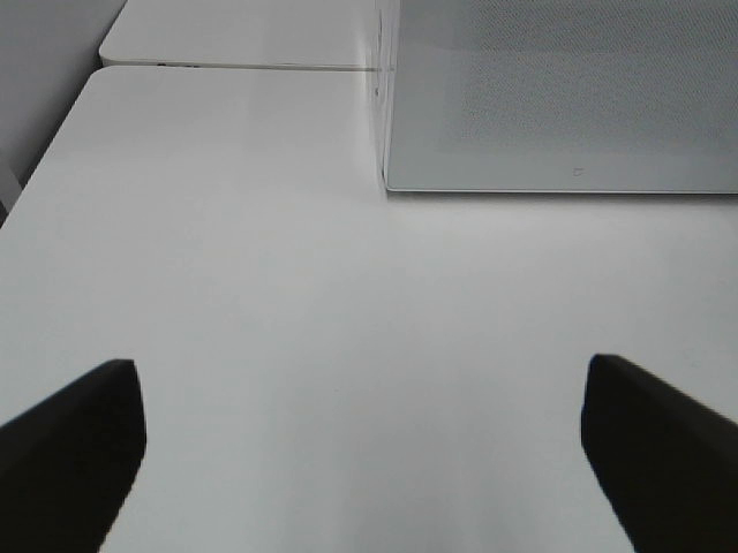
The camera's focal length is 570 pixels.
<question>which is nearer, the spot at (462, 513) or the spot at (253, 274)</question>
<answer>spot at (462, 513)</answer>
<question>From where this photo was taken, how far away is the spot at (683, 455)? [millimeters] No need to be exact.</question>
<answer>89</answer>
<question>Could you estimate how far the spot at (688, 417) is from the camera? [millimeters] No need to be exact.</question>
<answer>92</answer>
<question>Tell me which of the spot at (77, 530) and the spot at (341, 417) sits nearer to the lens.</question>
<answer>spot at (77, 530)</answer>
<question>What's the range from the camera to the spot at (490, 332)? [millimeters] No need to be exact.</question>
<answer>417</answer>
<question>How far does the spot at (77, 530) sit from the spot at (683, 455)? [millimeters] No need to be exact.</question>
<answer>98</answer>
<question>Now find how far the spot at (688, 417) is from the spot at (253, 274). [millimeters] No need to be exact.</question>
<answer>394</answer>
